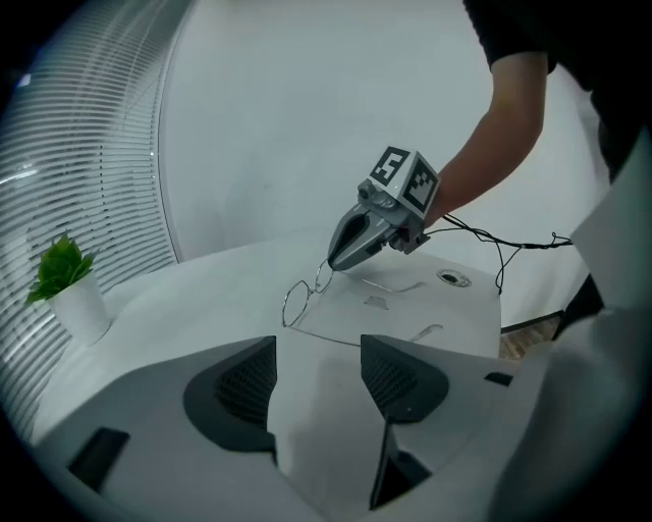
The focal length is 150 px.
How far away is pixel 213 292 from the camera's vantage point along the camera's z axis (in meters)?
0.24

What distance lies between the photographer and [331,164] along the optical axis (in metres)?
0.56

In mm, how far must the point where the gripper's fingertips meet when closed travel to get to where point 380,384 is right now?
49

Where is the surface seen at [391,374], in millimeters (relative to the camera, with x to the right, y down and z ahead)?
(32, 55, 62)

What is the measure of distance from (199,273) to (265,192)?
478 mm

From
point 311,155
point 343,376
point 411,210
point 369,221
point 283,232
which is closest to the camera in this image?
point 343,376

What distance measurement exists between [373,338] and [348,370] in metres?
0.06

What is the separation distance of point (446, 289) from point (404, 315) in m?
0.11

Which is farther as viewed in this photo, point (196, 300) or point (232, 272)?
point (232, 272)

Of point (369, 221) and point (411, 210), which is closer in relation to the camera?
point (411, 210)

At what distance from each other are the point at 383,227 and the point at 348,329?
0.13 m

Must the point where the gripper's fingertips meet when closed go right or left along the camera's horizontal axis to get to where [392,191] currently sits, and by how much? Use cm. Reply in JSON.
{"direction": "right", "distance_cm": 6.7}

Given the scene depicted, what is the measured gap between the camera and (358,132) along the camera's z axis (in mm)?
495

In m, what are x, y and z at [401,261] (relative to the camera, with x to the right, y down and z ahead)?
(0.175, 0.001, 0.332)

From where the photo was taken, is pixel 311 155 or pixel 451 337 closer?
pixel 451 337

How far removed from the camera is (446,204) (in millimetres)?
203

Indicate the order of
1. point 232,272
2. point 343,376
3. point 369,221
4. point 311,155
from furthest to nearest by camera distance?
point 311,155 → point 232,272 → point 369,221 → point 343,376

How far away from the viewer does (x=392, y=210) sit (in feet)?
0.59

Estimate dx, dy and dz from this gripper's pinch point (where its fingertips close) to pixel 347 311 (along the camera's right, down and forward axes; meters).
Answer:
(0.022, 0.014, 0.090)

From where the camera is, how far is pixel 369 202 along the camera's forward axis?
20.5 centimetres

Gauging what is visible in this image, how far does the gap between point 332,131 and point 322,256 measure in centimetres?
52.7

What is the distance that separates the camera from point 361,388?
0.346 ft

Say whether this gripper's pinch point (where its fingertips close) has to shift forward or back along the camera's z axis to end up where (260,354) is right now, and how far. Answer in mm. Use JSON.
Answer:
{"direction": "back", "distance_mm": 35}

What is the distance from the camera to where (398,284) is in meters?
0.25

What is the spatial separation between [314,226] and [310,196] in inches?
5.29

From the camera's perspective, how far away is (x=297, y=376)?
0.390 ft

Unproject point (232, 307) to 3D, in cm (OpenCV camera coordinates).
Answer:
(-14.1, 7.0, 20.8)
